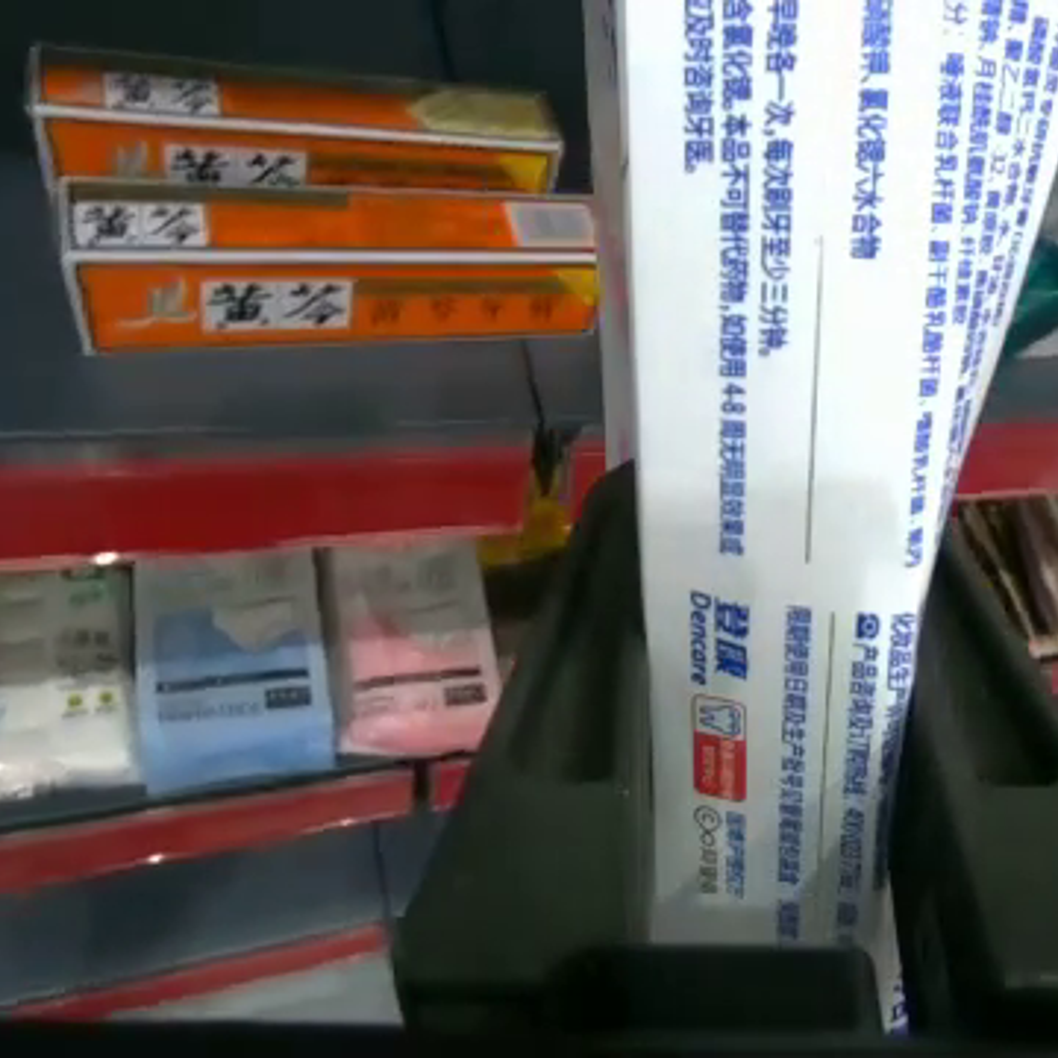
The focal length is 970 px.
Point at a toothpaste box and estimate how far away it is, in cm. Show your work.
Location: (142, 116)
Edges: (33, 115), (550, 119)
Size in the image = √((550 − 33)² + (119 − 115)²) = 517 px
Real size ≈ 18.9 cm
Distance = focal length × real size ÷ size in the image = 970 × 18.9 ÷ 517 = 35.5 cm
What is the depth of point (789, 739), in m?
0.087
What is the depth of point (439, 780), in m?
0.724
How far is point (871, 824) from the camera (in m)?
0.092
